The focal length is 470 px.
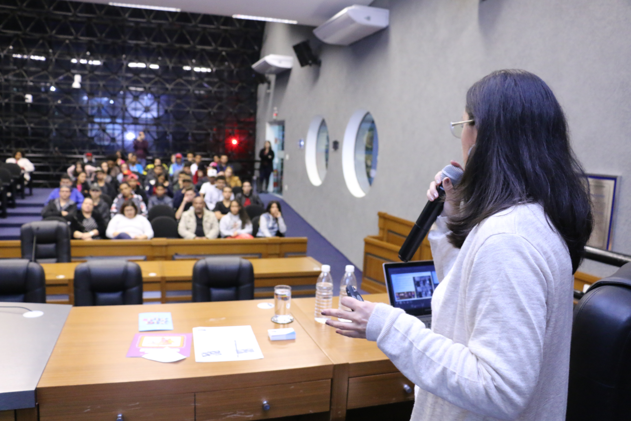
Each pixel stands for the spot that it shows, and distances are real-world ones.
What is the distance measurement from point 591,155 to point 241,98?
1424 centimetres

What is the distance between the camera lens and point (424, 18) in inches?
243

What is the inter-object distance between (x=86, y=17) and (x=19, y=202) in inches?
307

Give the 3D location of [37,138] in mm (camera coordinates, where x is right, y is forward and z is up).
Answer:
(-8943, 15156, 2303)

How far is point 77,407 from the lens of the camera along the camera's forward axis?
189 cm

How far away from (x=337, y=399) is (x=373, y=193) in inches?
213

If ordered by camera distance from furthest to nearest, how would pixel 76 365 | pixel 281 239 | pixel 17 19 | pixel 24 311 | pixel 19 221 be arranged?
pixel 17 19 > pixel 19 221 > pixel 281 239 > pixel 24 311 > pixel 76 365

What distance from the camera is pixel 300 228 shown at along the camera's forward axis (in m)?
10.3

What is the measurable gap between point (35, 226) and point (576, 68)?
216 inches

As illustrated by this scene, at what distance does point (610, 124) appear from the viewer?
3.60 metres

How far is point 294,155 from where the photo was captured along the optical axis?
11820 millimetres

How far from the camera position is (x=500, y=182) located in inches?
40.1

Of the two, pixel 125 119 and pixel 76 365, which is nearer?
pixel 76 365

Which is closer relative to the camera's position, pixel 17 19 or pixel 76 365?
pixel 76 365

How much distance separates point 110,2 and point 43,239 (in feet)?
14.8

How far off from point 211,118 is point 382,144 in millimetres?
10704

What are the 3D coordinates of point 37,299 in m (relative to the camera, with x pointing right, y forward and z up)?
(-1.98, 3.35, -0.63)

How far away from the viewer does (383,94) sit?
7.19 m

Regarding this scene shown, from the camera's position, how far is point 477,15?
5.14 metres

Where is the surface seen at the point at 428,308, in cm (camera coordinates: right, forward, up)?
(63, 264, -55)

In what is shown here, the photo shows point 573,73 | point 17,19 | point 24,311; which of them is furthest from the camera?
point 17,19

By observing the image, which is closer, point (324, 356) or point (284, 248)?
point (324, 356)

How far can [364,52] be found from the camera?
7.81 metres
